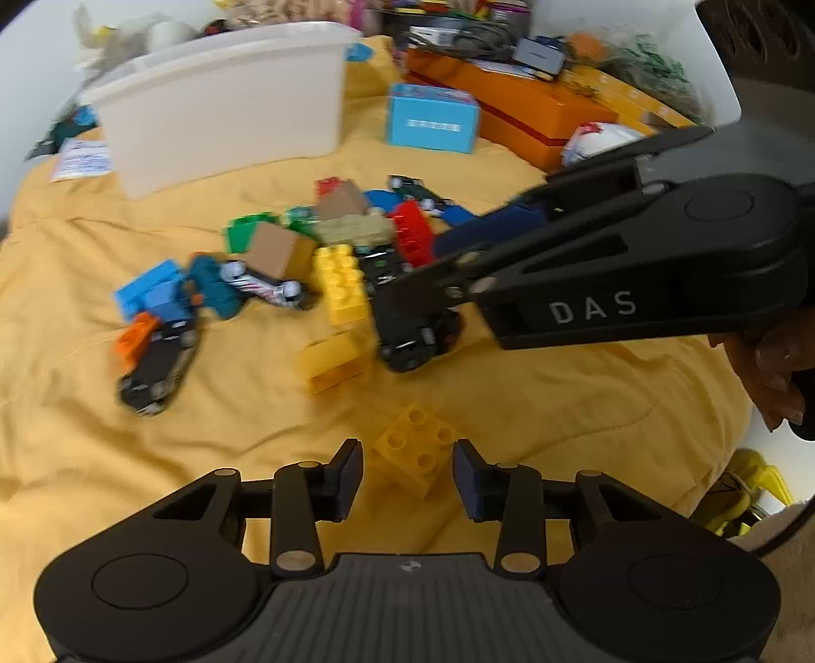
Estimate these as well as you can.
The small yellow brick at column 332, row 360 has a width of 34 millimetres.
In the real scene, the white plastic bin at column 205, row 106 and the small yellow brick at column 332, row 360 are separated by 274 millimetres, point to point.
